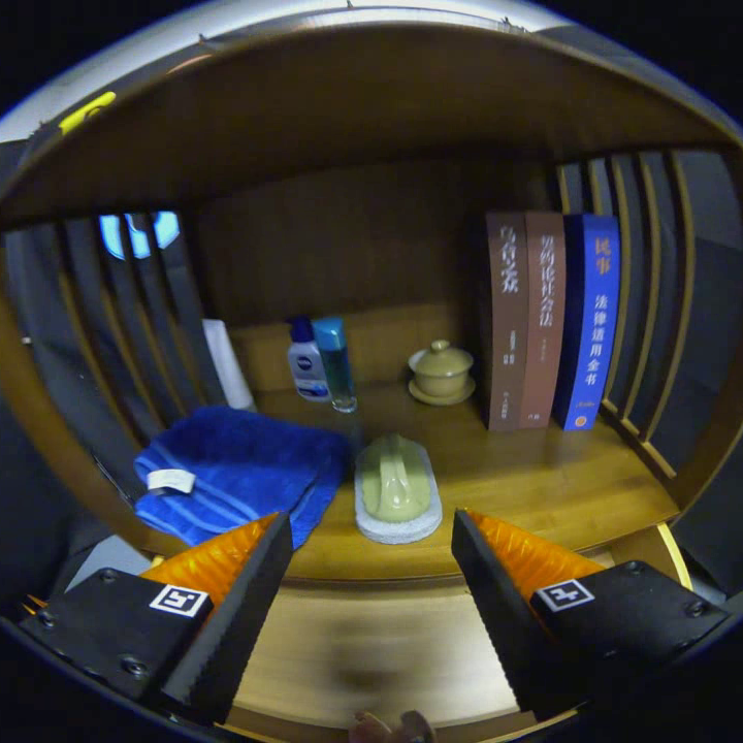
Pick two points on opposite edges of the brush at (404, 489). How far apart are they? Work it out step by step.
Real size: about 7.2 cm
Endpoints: (354, 489), (438, 489)
Size in the image = 438 - 354 = 84 px
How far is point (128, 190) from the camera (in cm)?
20.1
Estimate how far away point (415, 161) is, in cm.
34.2
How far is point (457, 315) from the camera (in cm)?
45.6
